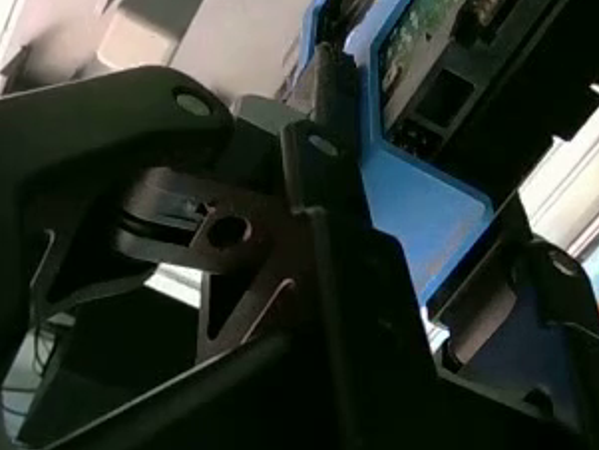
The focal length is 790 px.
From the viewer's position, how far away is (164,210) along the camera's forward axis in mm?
109

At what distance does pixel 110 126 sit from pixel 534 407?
6.5cm

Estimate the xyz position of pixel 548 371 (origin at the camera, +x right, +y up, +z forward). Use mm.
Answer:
(33, -20, 105)

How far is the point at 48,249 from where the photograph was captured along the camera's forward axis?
9.8 centimetres

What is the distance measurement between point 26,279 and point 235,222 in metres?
0.041

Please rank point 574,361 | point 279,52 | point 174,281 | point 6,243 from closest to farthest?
point 6,243, point 574,361, point 279,52, point 174,281

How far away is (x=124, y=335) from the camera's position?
137.8cm

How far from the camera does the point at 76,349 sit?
130.3 cm

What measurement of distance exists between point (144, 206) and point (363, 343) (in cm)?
4.0

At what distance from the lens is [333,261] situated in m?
0.092

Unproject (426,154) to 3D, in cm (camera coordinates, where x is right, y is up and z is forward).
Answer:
(2.3, 1.3, 14.1)

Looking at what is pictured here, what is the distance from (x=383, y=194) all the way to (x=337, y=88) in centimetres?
2.5

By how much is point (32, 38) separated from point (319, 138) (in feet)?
1.324

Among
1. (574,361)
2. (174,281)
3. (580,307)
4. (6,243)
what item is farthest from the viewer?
(174,281)

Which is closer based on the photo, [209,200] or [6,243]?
[6,243]

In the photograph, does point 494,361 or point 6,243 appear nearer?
point 6,243

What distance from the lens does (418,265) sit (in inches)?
5.57

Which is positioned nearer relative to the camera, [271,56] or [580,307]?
[580,307]

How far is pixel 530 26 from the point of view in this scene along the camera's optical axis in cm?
12.6

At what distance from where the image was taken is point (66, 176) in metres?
0.092

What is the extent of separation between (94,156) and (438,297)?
0.241ft

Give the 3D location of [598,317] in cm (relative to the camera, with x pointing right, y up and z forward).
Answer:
(4.7, -1.5, 12.2)

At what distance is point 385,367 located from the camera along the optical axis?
0.267ft
